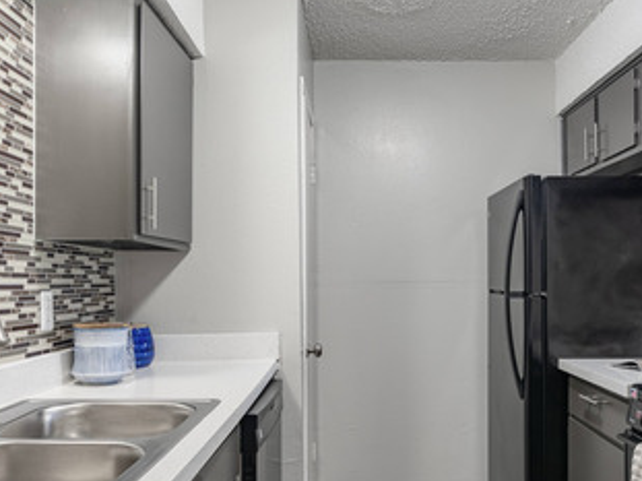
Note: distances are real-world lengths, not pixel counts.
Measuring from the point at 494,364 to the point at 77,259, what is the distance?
194 centimetres

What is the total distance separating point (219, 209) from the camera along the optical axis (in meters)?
2.61

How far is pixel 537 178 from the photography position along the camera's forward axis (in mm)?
2581

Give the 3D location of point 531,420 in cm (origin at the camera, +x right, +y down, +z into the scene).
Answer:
(87, 74, 251)

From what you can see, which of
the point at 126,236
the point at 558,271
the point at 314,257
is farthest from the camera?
the point at 314,257

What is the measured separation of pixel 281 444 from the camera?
8.13ft

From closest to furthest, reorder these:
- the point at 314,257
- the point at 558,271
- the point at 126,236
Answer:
1. the point at 126,236
2. the point at 558,271
3. the point at 314,257

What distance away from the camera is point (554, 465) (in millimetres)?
2470

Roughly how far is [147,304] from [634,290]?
1970 mm

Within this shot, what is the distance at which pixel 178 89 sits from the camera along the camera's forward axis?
2.47 meters

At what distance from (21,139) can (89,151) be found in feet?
0.61

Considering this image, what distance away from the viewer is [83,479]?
1337 mm

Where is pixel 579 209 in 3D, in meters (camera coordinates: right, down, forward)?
(1.06, -0.12, 2.53)

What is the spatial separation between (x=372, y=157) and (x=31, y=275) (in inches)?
76.0

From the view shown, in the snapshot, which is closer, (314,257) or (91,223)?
(91,223)

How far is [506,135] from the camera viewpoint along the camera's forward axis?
344 centimetres

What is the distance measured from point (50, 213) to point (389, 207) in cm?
185

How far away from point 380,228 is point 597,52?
1353 mm

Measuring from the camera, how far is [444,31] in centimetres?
314

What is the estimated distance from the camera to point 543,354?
8.21 feet

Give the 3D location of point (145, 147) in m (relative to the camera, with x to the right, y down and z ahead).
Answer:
(-0.55, -0.29, 2.12)

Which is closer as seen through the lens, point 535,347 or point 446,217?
point 535,347

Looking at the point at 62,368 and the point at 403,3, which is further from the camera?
the point at 403,3
